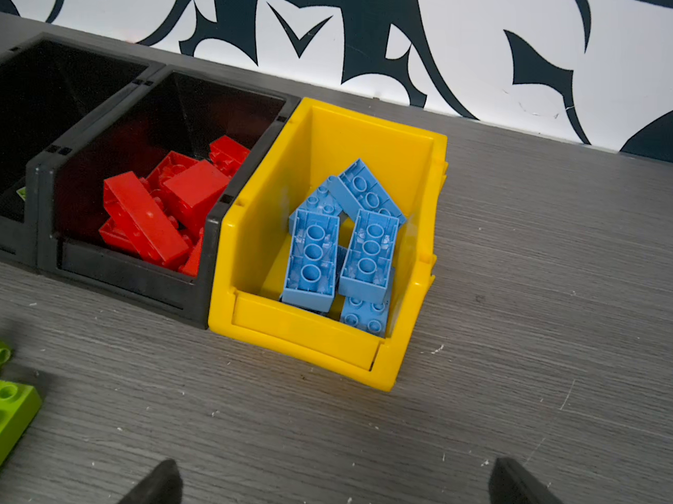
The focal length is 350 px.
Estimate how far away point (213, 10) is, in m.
0.469
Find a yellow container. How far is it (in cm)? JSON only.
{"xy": [328, 134], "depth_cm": 28.7}
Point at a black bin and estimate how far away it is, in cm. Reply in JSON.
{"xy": [190, 108], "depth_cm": 30.9}
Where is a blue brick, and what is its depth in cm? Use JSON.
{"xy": [311, 272], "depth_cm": 23.0}
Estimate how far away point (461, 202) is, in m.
0.354
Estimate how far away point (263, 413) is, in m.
0.222
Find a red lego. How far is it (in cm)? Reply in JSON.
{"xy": [228, 153], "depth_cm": 30.7}
